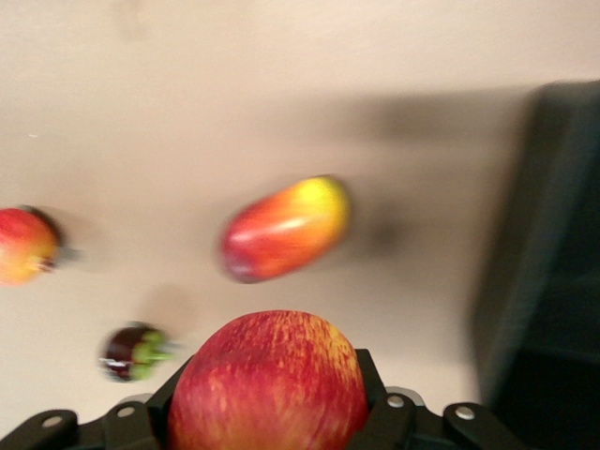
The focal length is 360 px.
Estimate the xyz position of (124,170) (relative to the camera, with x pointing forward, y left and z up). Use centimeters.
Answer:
(34.7, 17.2, 5.7)

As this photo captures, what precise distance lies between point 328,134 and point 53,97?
0.257 meters

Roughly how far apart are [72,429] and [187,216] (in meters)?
0.266

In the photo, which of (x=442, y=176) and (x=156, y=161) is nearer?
(x=442, y=176)

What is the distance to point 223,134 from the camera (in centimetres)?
30.8

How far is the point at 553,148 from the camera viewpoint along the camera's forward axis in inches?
7.38

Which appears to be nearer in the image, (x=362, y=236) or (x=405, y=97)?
(x=405, y=97)

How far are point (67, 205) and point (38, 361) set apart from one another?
0.297 meters

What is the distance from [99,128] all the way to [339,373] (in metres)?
0.329

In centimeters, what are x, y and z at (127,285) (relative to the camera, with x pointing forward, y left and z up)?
(41.6, 20.1, -6.5)

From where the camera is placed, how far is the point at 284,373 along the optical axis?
10.3cm

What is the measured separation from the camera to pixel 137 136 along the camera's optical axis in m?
0.328

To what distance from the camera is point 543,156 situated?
204 millimetres

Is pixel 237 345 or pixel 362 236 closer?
pixel 237 345

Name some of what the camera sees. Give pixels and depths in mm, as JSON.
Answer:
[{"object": "mango", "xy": [286, 231], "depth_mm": 274}, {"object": "mangosteen", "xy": [135, 351], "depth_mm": 399}, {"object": "apple", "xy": [267, 383], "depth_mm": 100}]

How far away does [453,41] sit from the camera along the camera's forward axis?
24.1 cm

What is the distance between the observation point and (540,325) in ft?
1.030

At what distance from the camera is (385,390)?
0.121m
